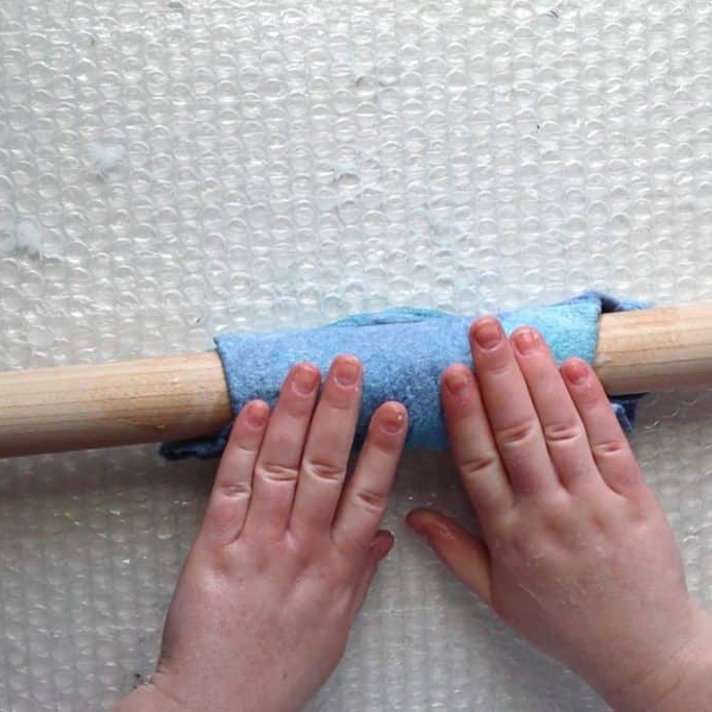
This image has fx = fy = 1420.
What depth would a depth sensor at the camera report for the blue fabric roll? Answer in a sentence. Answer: The blue fabric roll is at a depth of 0.603 meters.
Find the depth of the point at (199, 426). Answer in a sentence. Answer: The point at (199, 426) has a depth from the camera of 0.601 meters.
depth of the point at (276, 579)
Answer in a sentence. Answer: The point at (276, 579) is at a depth of 0.610 meters.
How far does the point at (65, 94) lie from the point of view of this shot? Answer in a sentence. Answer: The point at (65, 94) has a depth from the camera of 0.644 meters.
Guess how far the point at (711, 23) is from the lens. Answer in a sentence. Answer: Along the camera's viewing axis, the point at (711, 23) is 0.661 meters out.
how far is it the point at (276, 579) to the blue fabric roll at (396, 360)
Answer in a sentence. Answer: Taking depth into account, the point at (276, 579) and the blue fabric roll at (396, 360) are 0.107 meters apart.
